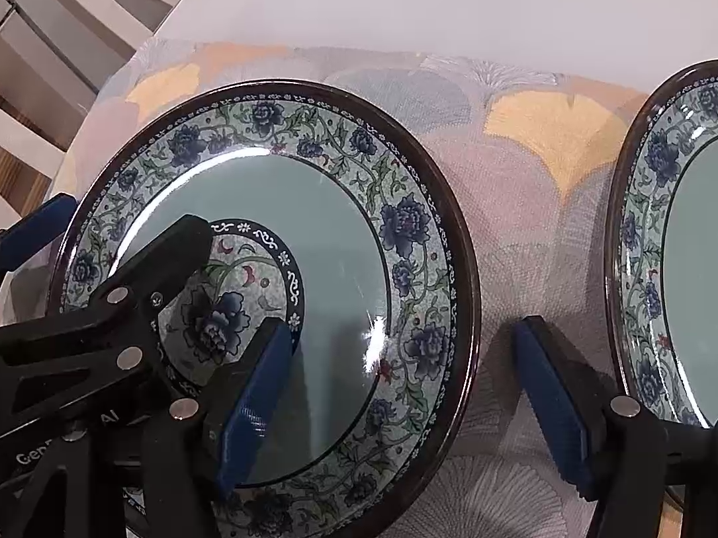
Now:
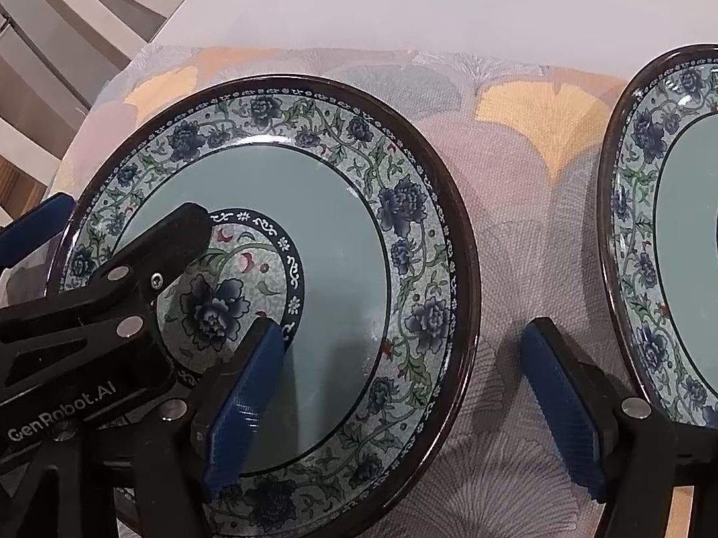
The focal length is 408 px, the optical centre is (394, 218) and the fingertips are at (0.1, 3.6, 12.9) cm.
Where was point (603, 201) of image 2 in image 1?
[612, 225]
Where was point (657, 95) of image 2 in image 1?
[674, 114]
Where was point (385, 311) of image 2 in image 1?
[385, 333]
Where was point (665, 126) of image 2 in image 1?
[680, 147]
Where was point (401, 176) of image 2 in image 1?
[404, 194]
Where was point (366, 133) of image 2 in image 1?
[370, 145]
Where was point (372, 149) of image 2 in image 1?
[376, 162]
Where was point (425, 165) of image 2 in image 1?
[429, 184]
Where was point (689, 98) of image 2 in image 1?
[706, 116]
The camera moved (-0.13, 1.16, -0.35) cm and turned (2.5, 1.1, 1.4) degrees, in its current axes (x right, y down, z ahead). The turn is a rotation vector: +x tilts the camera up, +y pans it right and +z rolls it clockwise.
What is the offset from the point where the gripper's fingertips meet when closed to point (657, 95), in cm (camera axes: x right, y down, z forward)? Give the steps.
In image 1: (674, 114)
Lens distortion: too large to triangulate
Depth by eye ~ 12.5 cm
Right of the camera ~ 9.9 cm
Down from the camera ~ -4.6 cm
Offset = (right, down, depth) - fingertips = (9.9, -4.6, 12.5) - (0.1, 3.6, 12.9) = (9.8, -8.2, -0.4) cm
Between the fingers? no
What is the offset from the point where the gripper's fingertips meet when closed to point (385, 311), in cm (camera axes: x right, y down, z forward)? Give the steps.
In image 1: (385, 333)
Lens distortion: small
Corrected for the turn = (385, 333) rotated by (-2.5, -1.1, -1.4) degrees = (380, 353)
Shift in y = 353 - 311 = 42 px
Pixels from centre = 353 - 218 = 135 px
Depth = (focal length * move down - pixels from centre * move ahead) / shift = (408 * 1.16 - 135 * (-0.35)) / 42 = (473.28 - (-47.25)) / 42 = 520.53 / 42 = 12.4 cm
Right of the camera = (x - centre x) * depth / focal length = (385 - 394) * 12.4 / 408 = -0.3 cm
Down from the camera = (y - centre y) * depth / focal length = (311 - 218) * 12.4 / 408 = 2.8 cm
Offset = (right, down, depth) - fingertips = (-0.3, 2.8, 12.4) - (0.1, 3.6, 12.9) = (-0.4, -0.8, -0.5) cm
Between the fingers? yes
